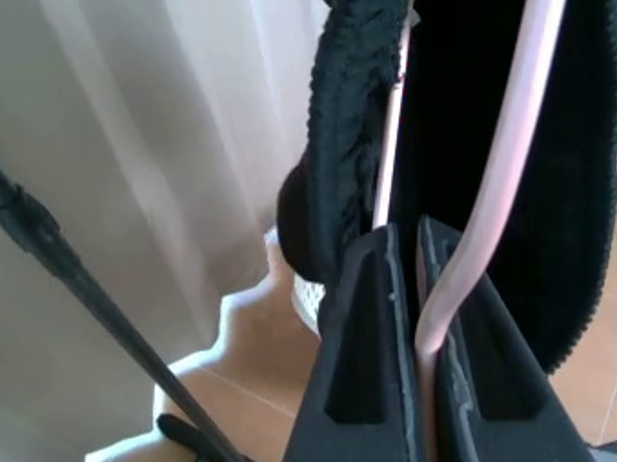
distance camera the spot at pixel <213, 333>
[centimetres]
133.0
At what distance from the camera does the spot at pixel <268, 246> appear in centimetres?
135.3
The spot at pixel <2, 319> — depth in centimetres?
79.8
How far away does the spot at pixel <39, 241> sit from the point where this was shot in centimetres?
47.7
